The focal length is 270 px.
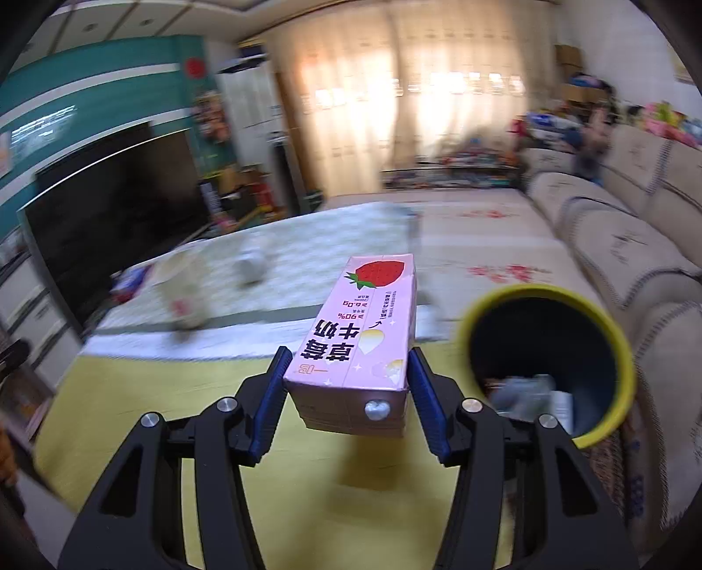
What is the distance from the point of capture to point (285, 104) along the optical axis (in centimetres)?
231.3

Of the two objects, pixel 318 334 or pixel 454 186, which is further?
pixel 454 186

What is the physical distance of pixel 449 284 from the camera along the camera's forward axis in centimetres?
111.9

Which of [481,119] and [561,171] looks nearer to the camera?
[561,171]

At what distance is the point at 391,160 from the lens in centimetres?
257.5

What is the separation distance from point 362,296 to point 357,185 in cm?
286.1

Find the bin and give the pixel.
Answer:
(612, 333)

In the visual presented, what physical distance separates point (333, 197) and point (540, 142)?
2188mm

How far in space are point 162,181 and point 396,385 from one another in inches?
82.56

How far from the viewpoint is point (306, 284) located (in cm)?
34.0

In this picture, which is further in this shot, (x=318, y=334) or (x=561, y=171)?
(x=561, y=171)

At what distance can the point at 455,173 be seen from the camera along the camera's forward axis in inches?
86.47

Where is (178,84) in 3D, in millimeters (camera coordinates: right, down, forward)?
(-1528, -1819, 1539)

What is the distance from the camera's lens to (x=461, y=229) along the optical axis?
151.0cm

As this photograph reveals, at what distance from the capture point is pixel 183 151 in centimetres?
159.8

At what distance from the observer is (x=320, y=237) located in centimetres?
43.3

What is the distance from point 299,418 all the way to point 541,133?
239.1 cm

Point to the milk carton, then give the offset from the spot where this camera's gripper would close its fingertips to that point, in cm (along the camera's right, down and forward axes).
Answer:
(364,327), offset (0.6, -1.8, -0.4)

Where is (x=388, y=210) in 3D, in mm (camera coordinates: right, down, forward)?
(71, -137, 467)
